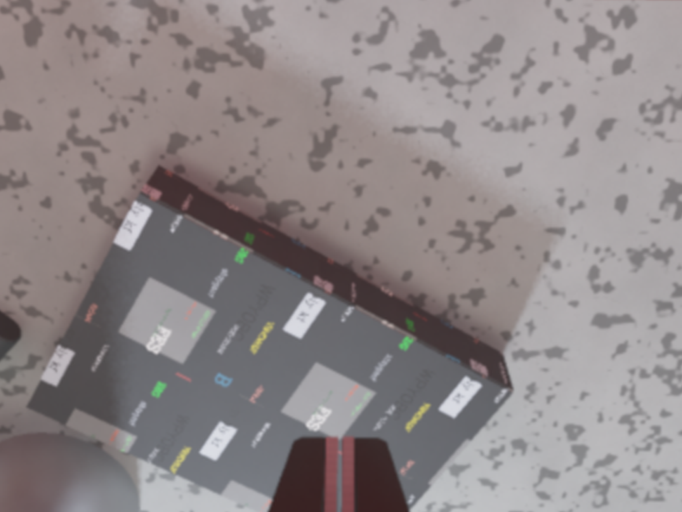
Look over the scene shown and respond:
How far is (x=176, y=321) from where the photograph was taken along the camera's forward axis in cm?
33.3

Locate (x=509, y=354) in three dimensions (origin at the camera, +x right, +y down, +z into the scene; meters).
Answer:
(0.082, 0.048, 0.373)

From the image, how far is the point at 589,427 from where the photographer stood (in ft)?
1.286

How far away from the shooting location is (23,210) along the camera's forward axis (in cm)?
34.4

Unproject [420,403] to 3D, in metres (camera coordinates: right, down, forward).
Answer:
(0.037, 0.067, 0.350)

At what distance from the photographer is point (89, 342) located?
0.339 meters

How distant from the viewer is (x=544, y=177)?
330 millimetres

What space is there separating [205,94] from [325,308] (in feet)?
0.339

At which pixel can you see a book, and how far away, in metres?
(257, 354), 0.340 metres

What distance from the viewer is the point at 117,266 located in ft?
1.053

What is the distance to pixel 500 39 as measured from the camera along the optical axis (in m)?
0.303

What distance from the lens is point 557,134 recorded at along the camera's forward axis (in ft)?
1.053
